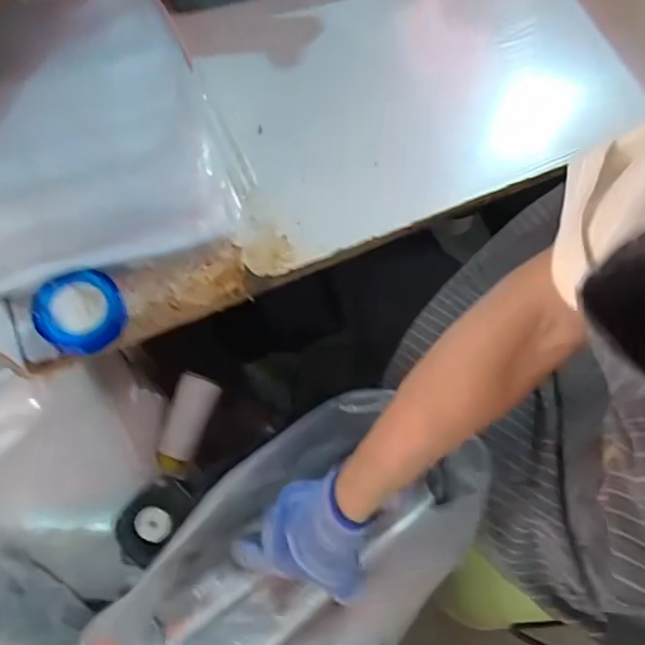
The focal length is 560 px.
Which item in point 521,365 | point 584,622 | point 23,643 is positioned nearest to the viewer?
point 521,365

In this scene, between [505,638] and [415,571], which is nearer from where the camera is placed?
[415,571]

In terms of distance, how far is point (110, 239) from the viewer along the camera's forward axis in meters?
0.482

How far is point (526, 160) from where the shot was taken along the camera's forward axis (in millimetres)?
839

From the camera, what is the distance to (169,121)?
477 mm

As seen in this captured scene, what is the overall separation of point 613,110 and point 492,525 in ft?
2.179

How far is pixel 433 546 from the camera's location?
460mm

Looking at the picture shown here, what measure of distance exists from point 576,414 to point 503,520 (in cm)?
10.3

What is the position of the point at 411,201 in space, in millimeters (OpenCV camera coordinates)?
(132, -179, 830)

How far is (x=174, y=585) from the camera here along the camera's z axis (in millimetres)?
507

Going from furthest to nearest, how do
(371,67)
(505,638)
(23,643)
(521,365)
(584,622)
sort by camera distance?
1. (505,638)
2. (371,67)
3. (23,643)
4. (584,622)
5. (521,365)

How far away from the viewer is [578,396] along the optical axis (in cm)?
45.2

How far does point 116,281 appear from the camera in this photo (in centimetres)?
48.9

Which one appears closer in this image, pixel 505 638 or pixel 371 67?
pixel 371 67

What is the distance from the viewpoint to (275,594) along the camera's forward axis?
0.453 m

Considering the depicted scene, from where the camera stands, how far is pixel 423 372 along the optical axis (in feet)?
1.160

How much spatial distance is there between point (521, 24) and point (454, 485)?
592 mm

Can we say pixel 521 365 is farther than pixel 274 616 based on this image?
No

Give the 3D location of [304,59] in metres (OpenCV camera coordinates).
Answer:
(-0.020, -0.288, 0.613)

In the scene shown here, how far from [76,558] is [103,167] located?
44.5 centimetres

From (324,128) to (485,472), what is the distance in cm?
46.3

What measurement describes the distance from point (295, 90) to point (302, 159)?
3.75 inches

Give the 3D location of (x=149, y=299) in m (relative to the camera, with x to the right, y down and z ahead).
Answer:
(-0.150, -0.020, 0.486)
